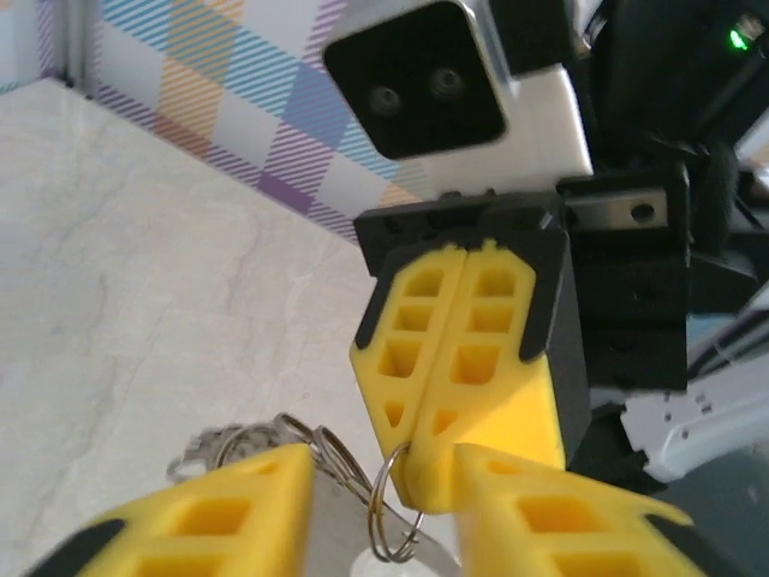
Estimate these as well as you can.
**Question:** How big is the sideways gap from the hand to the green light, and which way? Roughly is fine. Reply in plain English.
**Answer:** Lining my fingers up with the green light takes a sideways move of 12 cm to the right.

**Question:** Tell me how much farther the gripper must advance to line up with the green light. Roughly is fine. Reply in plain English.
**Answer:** For the fingertips to be even with the green light, the arm must advance 10 cm.

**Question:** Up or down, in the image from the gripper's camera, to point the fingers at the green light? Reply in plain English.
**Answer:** Aiming the end effector at the green light requires, in the camera image, a move up.

